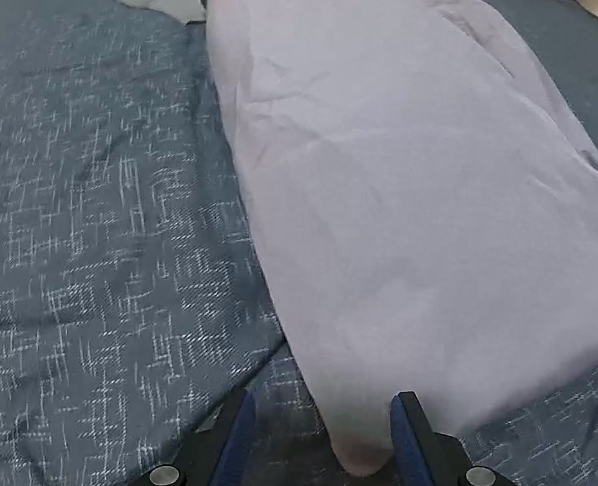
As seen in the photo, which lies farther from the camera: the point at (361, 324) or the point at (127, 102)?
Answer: point at (127, 102)
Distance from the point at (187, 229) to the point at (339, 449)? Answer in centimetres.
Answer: 11.0
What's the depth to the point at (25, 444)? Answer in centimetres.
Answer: 11.3
